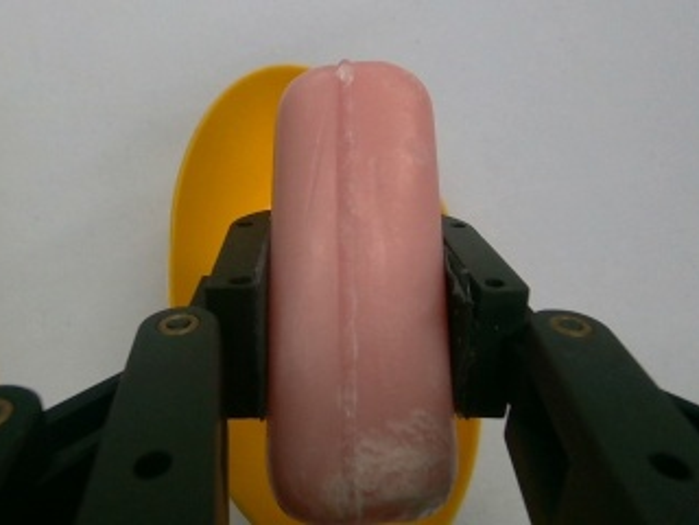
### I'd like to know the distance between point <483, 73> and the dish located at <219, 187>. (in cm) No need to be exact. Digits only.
13

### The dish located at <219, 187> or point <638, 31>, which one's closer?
dish located at <219, 187>

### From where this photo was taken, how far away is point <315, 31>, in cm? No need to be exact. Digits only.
21

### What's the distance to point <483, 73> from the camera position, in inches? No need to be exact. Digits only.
8

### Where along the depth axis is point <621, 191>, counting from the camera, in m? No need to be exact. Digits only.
0.20

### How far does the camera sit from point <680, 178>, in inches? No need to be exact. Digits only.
8

